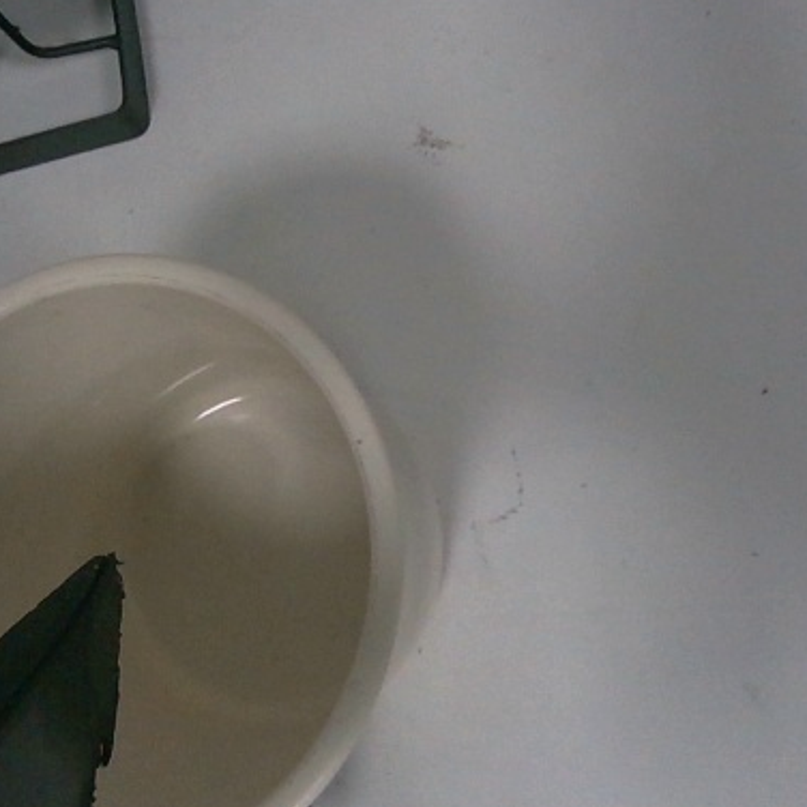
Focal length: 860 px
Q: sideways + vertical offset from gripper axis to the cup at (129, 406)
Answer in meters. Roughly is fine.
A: 0.07 left / 0.05 down
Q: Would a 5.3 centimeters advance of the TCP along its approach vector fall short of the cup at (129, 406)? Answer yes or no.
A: yes
